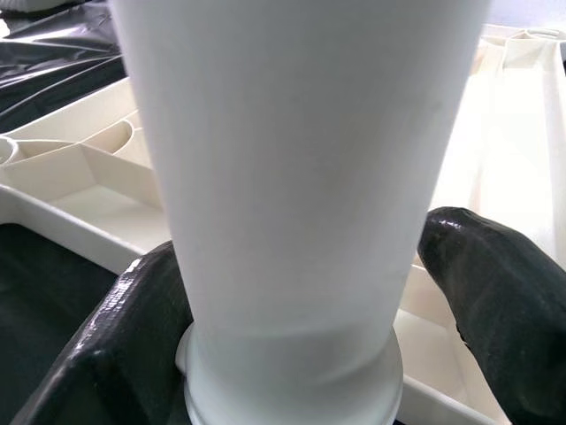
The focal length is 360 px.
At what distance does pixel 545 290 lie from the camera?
5.8 cm

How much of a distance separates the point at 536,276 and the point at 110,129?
0.714 ft

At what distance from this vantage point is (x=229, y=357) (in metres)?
0.061

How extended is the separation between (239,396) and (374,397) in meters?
0.025

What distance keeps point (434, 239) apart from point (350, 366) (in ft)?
0.129

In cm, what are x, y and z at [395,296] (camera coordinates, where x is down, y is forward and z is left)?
(1.6, 6.5, -2.0)

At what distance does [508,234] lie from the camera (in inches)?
2.77

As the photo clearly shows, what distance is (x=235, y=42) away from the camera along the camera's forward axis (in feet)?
0.126

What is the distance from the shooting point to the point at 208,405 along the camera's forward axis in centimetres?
6.5

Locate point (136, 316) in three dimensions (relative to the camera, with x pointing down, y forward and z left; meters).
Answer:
(0.018, 0.061, 0.025)

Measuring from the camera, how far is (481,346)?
0.066 m

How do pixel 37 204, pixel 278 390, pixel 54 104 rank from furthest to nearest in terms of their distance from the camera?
pixel 54 104 → pixel 37 204 → pixel 278 390

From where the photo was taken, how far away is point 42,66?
15.29 inches

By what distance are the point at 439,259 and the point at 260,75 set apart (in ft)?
0.211

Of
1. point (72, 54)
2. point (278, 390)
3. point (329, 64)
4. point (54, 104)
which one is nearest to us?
point (329, 64)

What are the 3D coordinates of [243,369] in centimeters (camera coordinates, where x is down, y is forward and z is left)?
(2.7, 6.0, 0.7)

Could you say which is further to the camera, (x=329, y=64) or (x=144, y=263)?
(x=144, y=263)

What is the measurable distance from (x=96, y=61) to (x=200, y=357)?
1.434 feet

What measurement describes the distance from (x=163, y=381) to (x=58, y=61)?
46.6 cm

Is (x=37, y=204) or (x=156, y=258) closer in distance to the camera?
(x=156, y=258)

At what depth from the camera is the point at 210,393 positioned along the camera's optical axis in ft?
0.212

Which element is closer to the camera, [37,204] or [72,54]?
[37,204]

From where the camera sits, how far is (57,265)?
0.150 m
